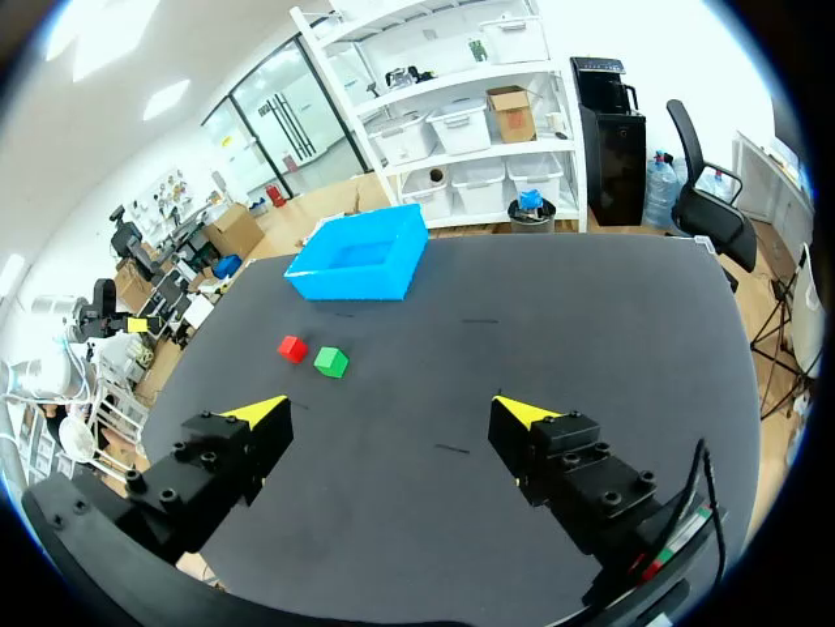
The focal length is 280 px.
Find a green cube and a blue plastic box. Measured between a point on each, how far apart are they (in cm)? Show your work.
Green cube: pixel (332, 362), depth ~ 34.6 cm
Blue plastic box: pixel (360, 257), depth ~ 54.1 cm
Difference in the image plane ~ 16.8 cm
Depth difference = 54.1 - 34.6 = 19.5 cm
Straight-line distance = sqrt(difference in the image plane**2 + depth difference**2) = sqrt(16.8**2 + 19.5**2) = 25.7 cm
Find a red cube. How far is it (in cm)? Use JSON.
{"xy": [294, 349], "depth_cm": 40.1}
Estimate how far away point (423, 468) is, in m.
0.24
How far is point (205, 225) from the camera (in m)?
2.78
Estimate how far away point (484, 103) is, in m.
1.01
